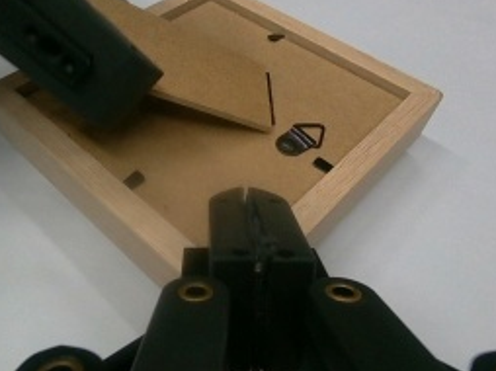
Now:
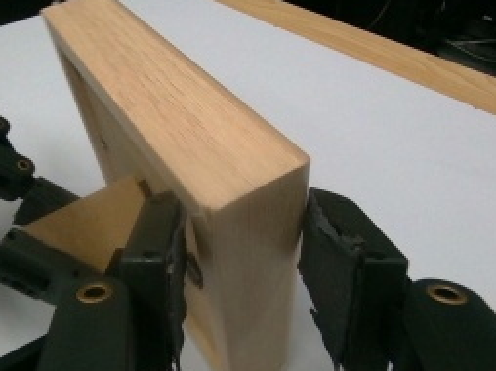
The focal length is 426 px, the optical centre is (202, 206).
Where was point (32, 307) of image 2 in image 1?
[29, 162]
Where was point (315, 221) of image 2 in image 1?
on the gripper
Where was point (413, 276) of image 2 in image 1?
[457, 120]
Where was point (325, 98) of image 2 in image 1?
out of view
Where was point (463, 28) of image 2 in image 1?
out of view
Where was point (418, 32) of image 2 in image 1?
out of view
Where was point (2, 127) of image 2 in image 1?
moved
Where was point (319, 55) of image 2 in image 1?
out of view
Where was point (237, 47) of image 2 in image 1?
out of view
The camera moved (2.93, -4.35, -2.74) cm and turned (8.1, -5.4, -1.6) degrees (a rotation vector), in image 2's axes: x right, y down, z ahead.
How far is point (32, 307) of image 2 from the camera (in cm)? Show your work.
In image 1: (29, 162)
Lens distortion: small
Corrected for the turn = (29, 162) rotated by (-8.1, 5.4, 1.6) degrees = (75, 219)
Shift in y = 219 - 307 = -88 px
Pixels from centre = 219 - 206 = 13 px
Depth = (focal length × move down - pixels from centre × move ahead) / shift = (426 × (-4.35) - 13 × (-2.74)) / (-88) = (-1853.1 - (-35.62)) / (-88) = -1817.48 / (-88) = 20.7 cm
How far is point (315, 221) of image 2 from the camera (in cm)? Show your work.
In image 1: it moves with the camera, so can't triangulate
Depth ≈ 9.0 cm
